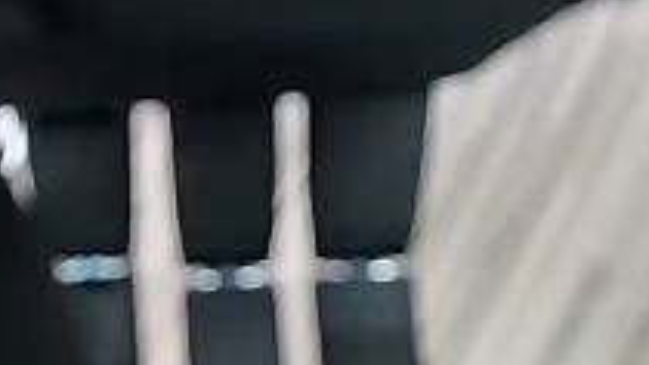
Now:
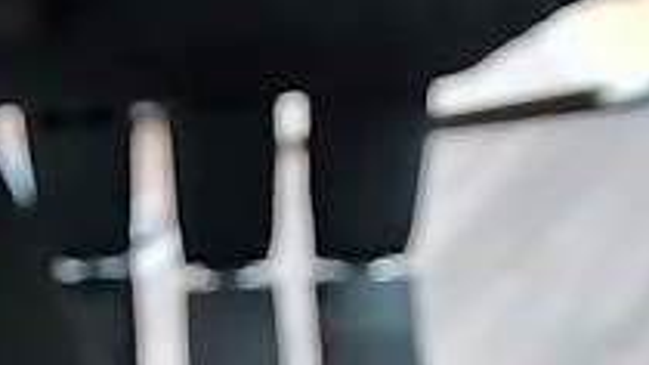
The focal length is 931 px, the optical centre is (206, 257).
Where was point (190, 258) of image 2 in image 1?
moved
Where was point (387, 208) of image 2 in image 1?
on the gripper
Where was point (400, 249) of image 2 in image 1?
on the gripper
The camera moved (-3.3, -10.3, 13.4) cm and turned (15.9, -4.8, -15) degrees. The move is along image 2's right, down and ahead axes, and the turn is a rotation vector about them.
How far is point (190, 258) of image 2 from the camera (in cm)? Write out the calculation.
In image 1: it moved, so can't triangulate
Depth by eye ≈ 13.5 cm
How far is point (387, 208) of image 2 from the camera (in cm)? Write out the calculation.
In image 1: it moves with the camera, so can't triangulate
Depth by eye ≈ 12.6 cm
